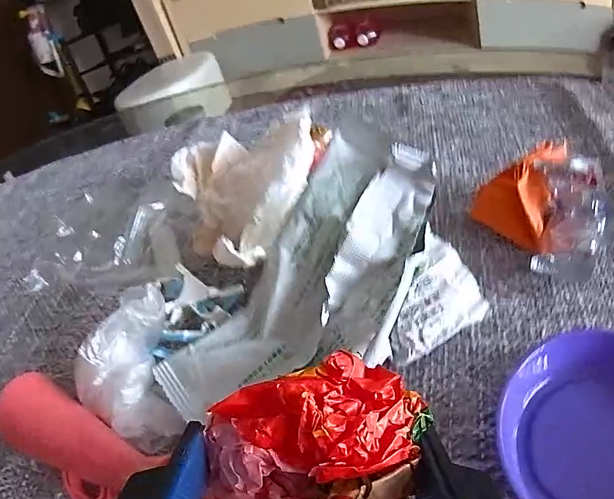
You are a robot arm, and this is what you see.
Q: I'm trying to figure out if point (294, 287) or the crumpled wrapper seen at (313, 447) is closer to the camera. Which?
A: the crumpled wrapper seen at (313, 447)
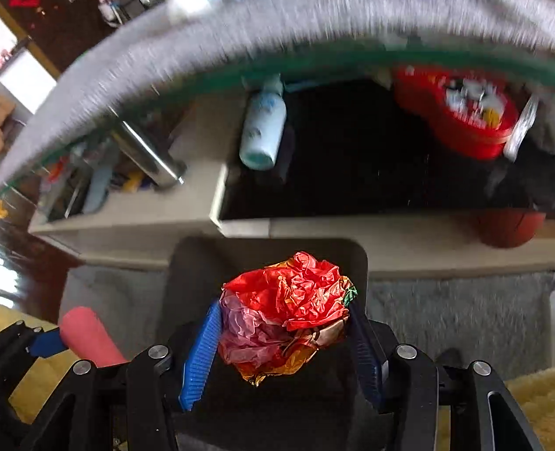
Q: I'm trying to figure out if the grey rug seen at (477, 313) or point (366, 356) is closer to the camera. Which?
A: point (366, 356)
